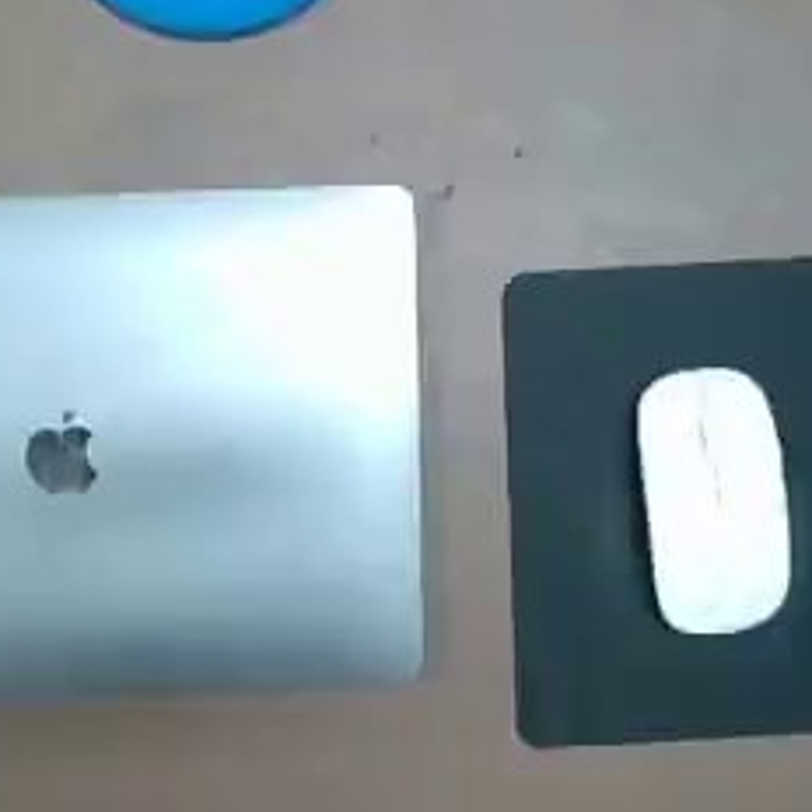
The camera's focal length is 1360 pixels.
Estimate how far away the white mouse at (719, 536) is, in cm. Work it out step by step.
Actual size ≈ 11.3 cm
Opposite edges: (701, 367), (730, 632)
Size in the image = √((730 − 701)² + (632 − 367)²) = 267 px
Distance = focal length × actual size ÷ size in the image = 1360 × 11.3 ÷ 267 = 57.6 cm
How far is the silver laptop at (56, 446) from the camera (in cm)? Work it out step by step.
Actual size ≈ 20.9 cm
Opposite edges: (49, 200), (64, 690)
Size in the image = √((64 − 49)² + (690 − 200)²) = 490 px
Distance = focal length × actual size ÷ size in the image = 1360 × 20.9 ÷ 490 = 58.0 cm
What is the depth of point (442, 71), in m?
0.560
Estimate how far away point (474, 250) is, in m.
0.570
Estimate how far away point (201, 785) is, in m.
0.601
